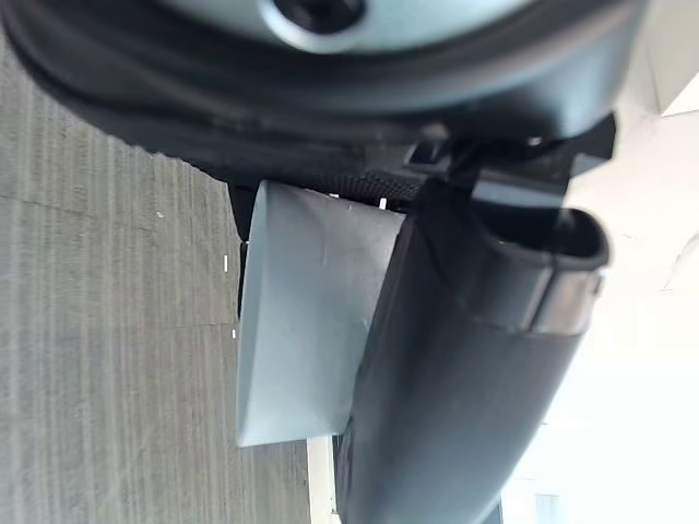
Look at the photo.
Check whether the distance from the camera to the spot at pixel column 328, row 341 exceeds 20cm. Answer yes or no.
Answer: No.
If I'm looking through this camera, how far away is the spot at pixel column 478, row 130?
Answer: About 5.0cm.
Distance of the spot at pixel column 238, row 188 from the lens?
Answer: About 11.9cm.
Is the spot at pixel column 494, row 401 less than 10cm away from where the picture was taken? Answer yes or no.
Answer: Yes.
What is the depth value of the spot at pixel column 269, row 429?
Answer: About 9.2cm.
